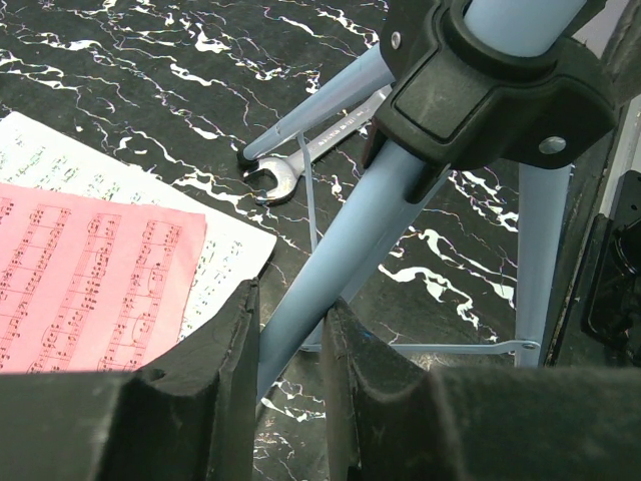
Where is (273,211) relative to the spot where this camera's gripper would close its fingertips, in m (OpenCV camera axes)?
(-0.032, -0.045, 0.243)

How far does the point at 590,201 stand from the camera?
44.8cm

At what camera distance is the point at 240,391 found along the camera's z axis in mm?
92

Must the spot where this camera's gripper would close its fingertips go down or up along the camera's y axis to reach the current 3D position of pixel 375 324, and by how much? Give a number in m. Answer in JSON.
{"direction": "down", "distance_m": 0.049}

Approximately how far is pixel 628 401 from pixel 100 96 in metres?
0.494

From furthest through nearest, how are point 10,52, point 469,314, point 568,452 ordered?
1. point 10,52
2. point 469,314
3. point 568,452

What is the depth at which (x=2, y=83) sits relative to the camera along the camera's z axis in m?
0.423

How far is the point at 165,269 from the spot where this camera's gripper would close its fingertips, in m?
0.229

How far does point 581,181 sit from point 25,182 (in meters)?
0.540

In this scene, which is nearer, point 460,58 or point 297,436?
point 460,58

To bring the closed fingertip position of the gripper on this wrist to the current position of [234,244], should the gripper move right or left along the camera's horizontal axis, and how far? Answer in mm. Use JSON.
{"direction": "left", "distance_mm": 62}

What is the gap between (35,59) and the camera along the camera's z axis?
44.3 cm

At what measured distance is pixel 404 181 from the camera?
10.7 cm

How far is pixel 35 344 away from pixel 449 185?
15.05 inches

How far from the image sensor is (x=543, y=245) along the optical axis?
0.171 m

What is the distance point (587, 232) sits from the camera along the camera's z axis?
0.428 meters

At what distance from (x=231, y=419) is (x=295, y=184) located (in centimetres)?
33.6

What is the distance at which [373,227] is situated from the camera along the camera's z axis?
0.115m

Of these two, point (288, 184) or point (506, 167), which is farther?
point (506, 167)

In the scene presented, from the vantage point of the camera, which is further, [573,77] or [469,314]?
[469,314]

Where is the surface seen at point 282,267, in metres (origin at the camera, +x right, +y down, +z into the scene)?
(-0.032, 0.022, 0.367)

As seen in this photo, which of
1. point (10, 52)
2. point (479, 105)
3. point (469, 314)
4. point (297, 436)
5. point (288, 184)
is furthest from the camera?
point (10, 52)

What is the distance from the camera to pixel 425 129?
9.5 cm

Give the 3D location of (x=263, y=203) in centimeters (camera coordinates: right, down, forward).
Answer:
(-5.2, -3.3, 39.4)

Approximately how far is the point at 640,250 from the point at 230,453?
1.386 feet

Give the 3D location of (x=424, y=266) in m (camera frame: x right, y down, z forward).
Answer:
(0.091, 0.022, 0.385)

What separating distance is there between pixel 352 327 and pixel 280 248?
0.274 metres
